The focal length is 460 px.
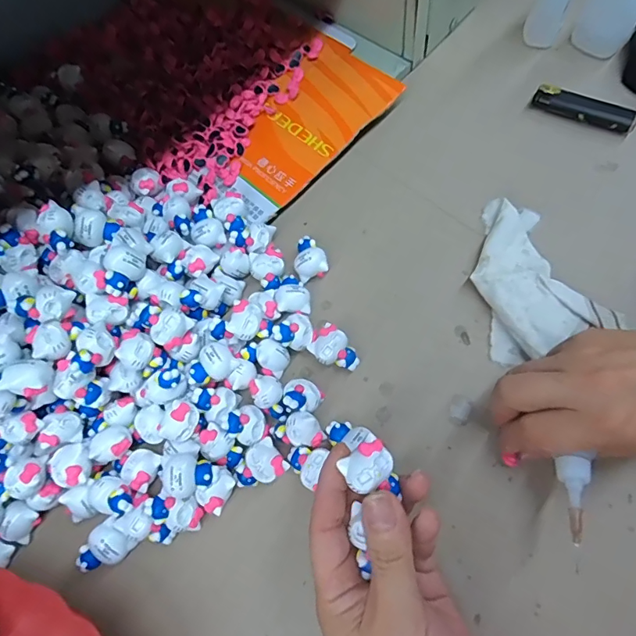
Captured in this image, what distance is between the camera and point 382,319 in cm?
33.8

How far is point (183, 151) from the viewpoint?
391 millimetres

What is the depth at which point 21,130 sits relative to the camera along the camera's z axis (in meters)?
0.387

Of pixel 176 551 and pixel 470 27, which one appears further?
pixel 470 27

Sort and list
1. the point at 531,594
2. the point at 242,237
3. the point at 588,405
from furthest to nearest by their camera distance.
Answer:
the point at 242,237 → the point at 531,594 → the point at 588,405

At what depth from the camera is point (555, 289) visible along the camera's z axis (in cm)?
31.4

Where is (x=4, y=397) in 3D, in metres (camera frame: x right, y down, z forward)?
(-0.181, 0.046, 0.266)

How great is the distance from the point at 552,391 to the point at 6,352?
31.2 cm

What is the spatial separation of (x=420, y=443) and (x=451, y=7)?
413 millimetres

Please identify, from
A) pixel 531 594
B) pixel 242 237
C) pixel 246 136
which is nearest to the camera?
pixel 531 594

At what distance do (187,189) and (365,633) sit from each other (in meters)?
0.311

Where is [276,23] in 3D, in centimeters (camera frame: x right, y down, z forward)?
(-3.9, -28.2, 44.2)

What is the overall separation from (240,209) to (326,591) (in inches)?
10.30

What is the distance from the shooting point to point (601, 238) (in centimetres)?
45.6

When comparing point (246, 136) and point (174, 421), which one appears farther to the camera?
point (246, 136)

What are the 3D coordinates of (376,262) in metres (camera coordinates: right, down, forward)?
(0.045, -0.043, 0.359)

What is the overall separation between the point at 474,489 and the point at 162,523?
0.194 metres

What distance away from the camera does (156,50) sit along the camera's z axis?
0.430 meters

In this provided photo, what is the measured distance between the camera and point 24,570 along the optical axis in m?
0.291

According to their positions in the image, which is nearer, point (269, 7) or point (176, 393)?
point (176, 393)

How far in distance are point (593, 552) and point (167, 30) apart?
544mm

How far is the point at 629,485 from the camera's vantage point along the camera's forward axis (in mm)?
281

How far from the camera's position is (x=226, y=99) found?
1.333 feet
